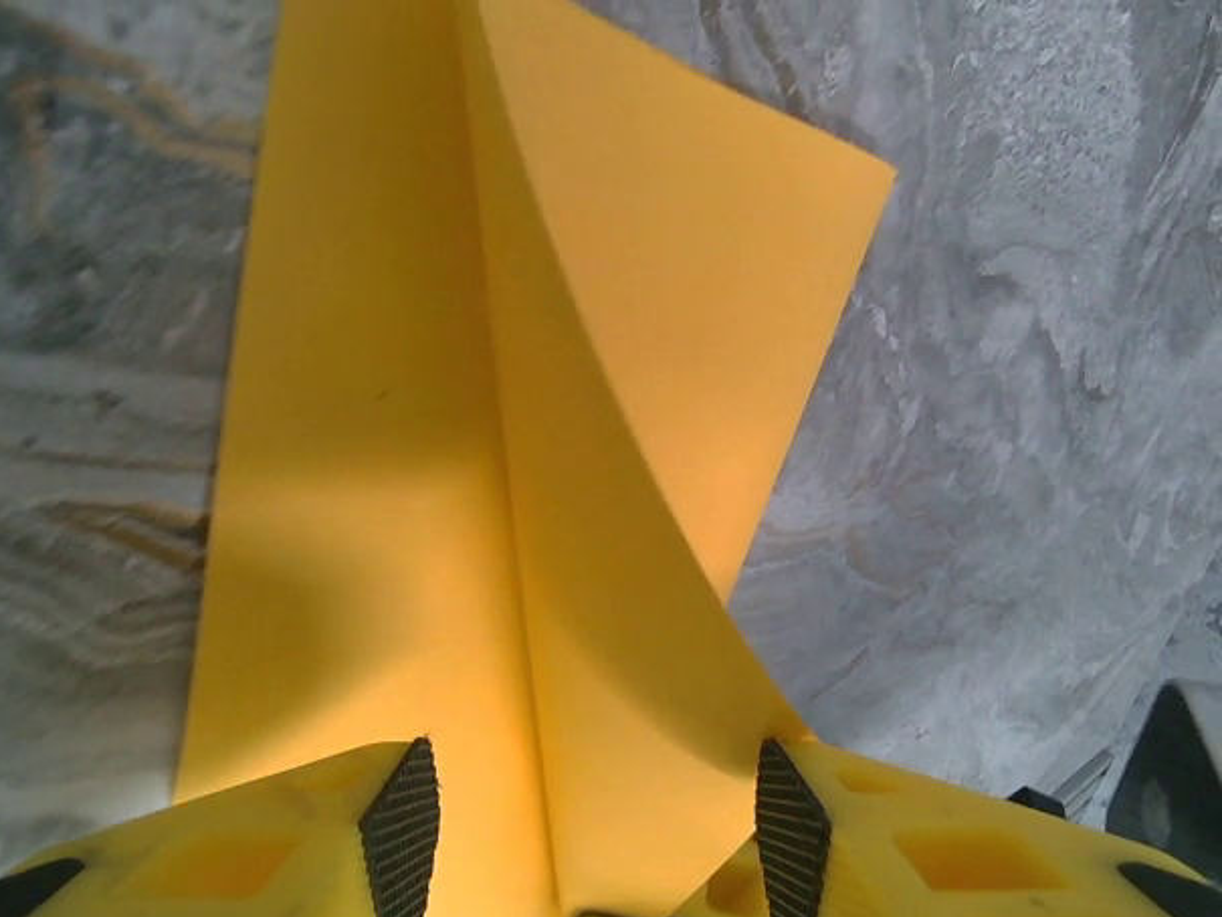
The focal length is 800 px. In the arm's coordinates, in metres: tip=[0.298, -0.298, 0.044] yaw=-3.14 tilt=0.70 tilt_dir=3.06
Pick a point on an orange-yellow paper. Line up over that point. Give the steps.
Orange-yellow paper: at (550, 267)
Spot straight below the gripper: (464, 656)
Offset right in the picture ≈ 0.015 m
Offset up in the picture ≈ 0.053 m
Picture right, in the arm's axes = (cos(yaw), sin(yaw)) = (cos(-3.14), sin(-3.14)) = (-1.000, -0.002)
Picture up, in the arm's axes = (-sin(yaw), cos(yaw)) = (0.002, -1.000)
Move = offset right × picture right + offset up × picture up = 0.015 × (-1.000, -0.002) + 0.053 × (0.002, -1.000) = (-0.015, -0.053) m
Target = tip + move = (0.298, -0.298) + (-0.015, -0.053) = (0.283, -0.351) m
Distance to move = √((-0.015)² + (-0.053)²) = 0.055 m
Lined up before moving (within 0.02 m)? 0.055 ≥ 0.02, so no
